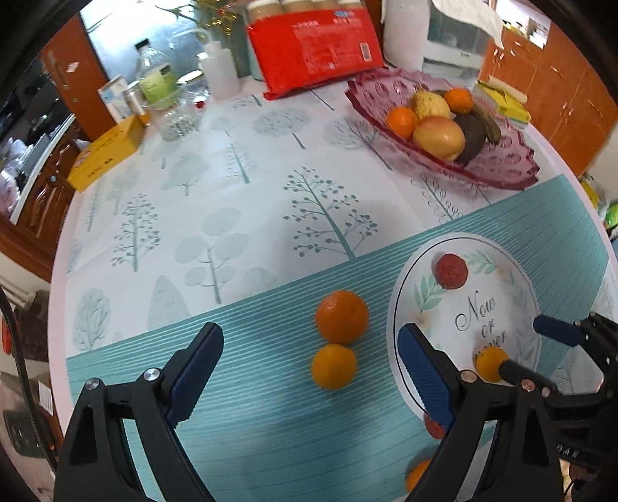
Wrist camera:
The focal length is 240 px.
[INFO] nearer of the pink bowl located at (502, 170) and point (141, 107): the pink bowl located at (502, 170)
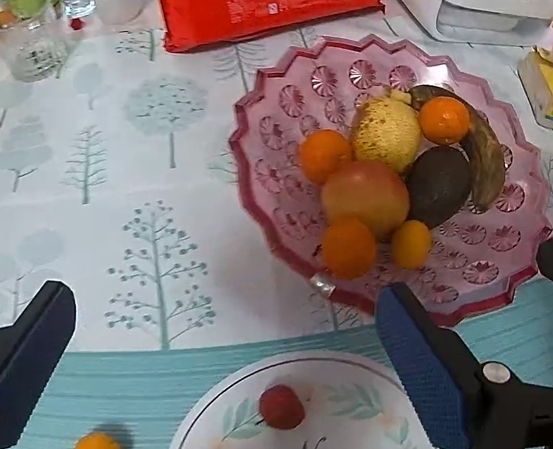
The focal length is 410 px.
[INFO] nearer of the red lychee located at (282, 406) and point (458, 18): the red lychee located at (282, 406)
